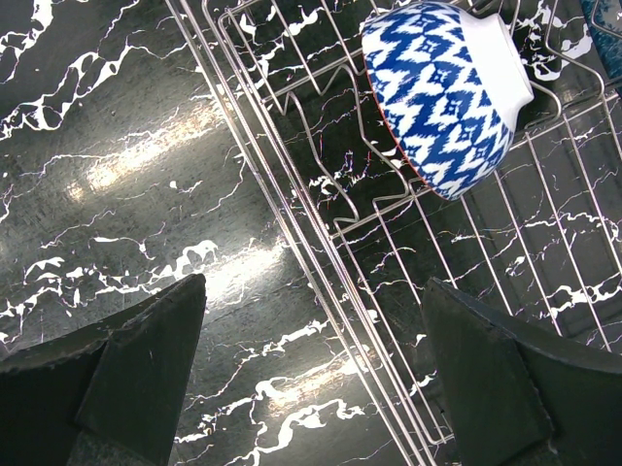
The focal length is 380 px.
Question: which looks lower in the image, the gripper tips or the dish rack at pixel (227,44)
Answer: the gripper tips

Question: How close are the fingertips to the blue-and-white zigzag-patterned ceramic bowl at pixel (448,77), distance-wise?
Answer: ~11.5 centimeters

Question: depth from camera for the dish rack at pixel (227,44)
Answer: ~28.5 centimeters

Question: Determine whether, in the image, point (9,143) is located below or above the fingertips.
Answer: above

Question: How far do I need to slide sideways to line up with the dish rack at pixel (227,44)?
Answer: left 6.3 centimeters

